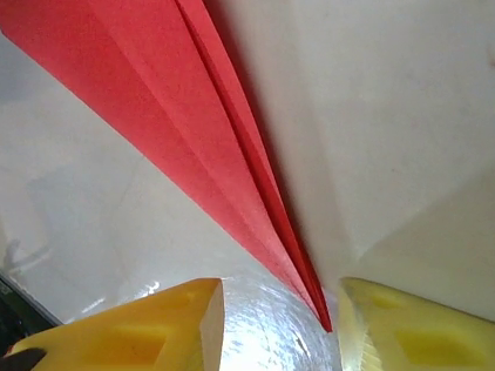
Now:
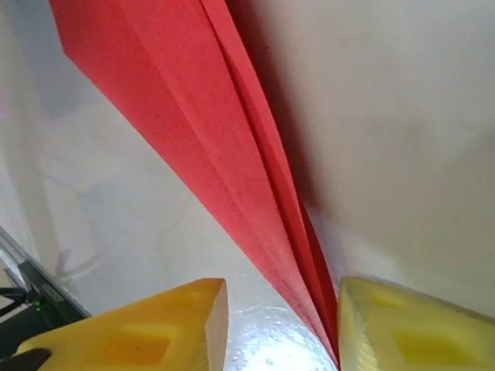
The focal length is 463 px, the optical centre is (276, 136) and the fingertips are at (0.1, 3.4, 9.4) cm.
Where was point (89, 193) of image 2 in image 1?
[39, 181]
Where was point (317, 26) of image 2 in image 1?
out of view
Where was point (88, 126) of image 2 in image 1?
[34, 111]
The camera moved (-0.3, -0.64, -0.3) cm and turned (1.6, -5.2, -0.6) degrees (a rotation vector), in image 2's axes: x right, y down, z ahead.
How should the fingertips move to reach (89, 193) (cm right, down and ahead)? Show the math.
In image 1: (39, 181)
Lens distortion: small
Without the rotation = (39, 181) rotated by (-1.6, 5.2, 0.6) degrees = (89, 190)
Disparity in y = 190 − 193 = -3 px, too small to triangulate
Depth by eye ≈ 21.2 cm
Right of the camera = (x − centre x) × depth / focal length = (89 − 276) × 21.2 / 463 = -8.6 cm
Down from the camera = (y − centre y) × depth / focal length = (193 − 136) × 21.2 / 463 = 2.6 cm
From the fingertips = (right, down, depth) − fingertips = (-8.6, 2.6, 21.2) − (0.1, 3.4, 9.4) = (-8.7, -0.8, 11.8) cm
If I closed now, would that point be between the fingertips? no
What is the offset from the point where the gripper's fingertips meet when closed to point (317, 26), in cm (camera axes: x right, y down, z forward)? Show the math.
In image 1: out of view, so can't triangulate
Depth by eye ≈ 7.7 cm
Right of the camera = (x − centre x) × depth / focal length = (317 − 276) × 7.7 / 463 = 0.7 cm
Down from the camera = (y − centre y) × depth / focal length = (26 − 136) × 7.7 / 463 = -1.8 cm
From the fingertips = (right, down, depth) − fingertips = (0.7, -1.8, 7.7) − (0.1, 3.4, 9.4) = (0.6, -5.2, -1.7) cm
If I closed now, would that point be between the fingertips? no
